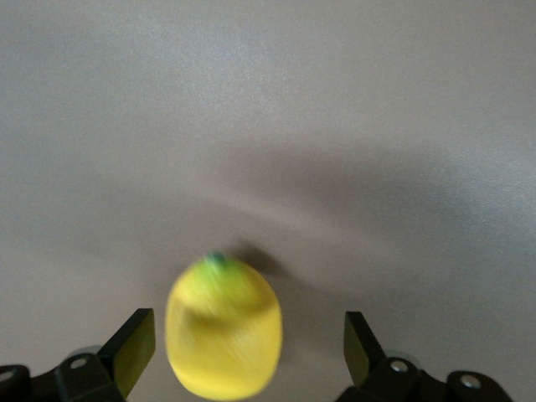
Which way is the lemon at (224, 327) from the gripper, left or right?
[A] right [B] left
[B] left
